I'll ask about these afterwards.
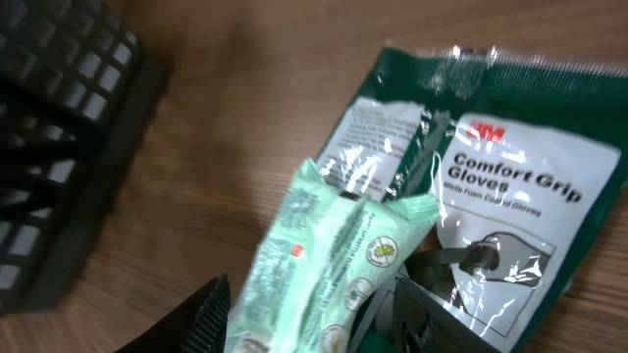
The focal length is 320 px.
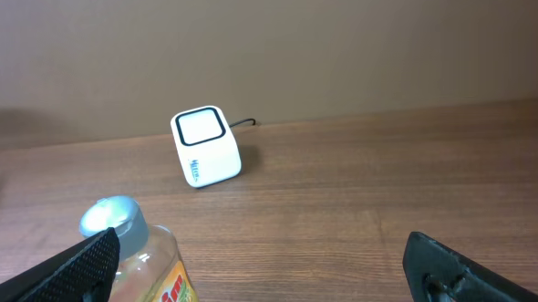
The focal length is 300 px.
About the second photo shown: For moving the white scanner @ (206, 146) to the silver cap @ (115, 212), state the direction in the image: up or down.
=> down
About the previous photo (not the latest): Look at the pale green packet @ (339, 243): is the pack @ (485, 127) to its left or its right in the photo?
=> right
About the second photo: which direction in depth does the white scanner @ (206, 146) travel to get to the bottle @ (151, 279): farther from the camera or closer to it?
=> closer
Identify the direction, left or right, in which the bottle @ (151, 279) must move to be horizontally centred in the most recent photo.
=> right
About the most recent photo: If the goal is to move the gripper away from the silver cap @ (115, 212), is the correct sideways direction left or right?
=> right
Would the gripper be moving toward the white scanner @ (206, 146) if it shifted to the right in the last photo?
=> no
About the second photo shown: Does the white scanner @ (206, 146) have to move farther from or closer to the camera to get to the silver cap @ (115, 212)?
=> closer
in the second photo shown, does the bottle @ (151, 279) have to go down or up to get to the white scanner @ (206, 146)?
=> up
